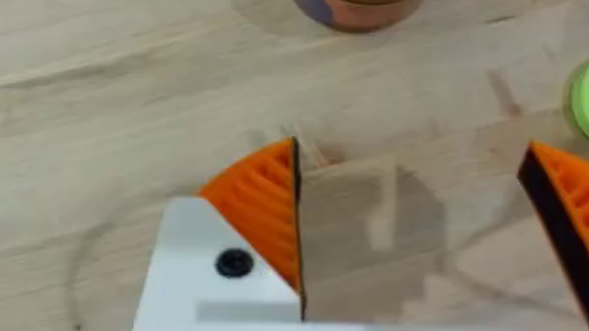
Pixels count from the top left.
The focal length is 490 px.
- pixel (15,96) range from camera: 37.2cm
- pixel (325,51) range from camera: 37.8cm
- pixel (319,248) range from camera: 36.2cm
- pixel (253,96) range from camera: 38.0cm
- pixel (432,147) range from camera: 36.9cm
